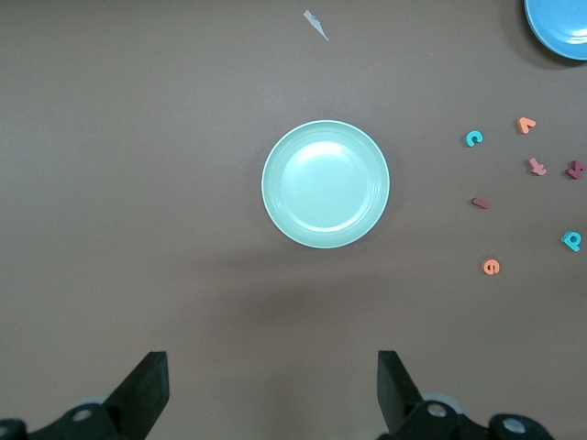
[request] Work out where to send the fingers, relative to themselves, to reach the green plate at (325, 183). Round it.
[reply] right: 6 cm / up: 9 cm / forward: 41 cm
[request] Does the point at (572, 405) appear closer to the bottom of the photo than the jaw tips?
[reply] yes
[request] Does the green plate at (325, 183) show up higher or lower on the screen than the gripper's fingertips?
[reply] higher
